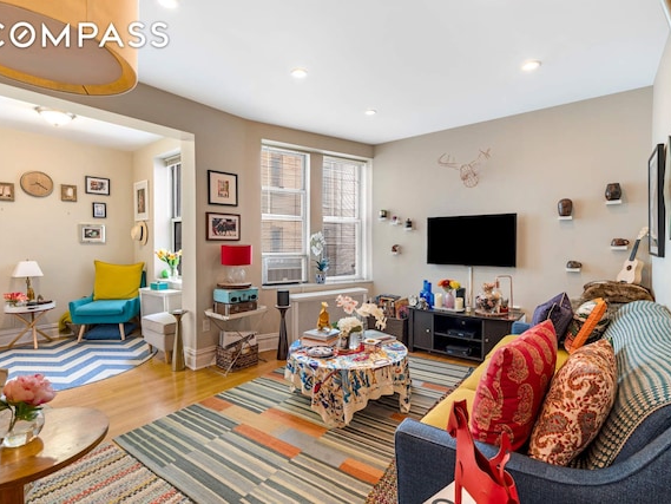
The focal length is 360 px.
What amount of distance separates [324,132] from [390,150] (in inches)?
40.0

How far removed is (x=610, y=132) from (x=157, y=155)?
5380mm

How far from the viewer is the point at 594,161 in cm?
345

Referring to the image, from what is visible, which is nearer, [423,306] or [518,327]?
[518,327]

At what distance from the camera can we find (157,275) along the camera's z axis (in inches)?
200

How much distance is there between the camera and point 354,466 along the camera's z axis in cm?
206

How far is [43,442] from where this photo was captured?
1.41m

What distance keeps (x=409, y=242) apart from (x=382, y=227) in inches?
19.7

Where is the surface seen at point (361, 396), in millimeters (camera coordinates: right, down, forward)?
(181, 1011, 2496)

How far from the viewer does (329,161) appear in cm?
501

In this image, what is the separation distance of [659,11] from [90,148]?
6308mm

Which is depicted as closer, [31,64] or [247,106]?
[31,64]

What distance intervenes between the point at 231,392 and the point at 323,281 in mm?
2028

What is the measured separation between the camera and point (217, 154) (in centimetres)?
377

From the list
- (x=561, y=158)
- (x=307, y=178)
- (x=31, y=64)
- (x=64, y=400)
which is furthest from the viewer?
(x=307, y=178)

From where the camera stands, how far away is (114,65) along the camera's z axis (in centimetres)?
101

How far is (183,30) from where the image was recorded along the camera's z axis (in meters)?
2.31

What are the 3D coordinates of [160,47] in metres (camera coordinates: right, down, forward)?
(-1.23, -1.43, 2.50)

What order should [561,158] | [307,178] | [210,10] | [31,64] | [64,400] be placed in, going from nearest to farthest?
[31,64], [210,10], [64,400], [561,158], [307,178]

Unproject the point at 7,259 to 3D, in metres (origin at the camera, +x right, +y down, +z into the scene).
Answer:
(-4.18, 0.09, 4.53)

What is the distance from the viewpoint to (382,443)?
2.30 m

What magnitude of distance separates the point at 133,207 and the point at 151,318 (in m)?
2.48

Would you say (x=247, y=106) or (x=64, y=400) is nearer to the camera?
(x=64, y=400)
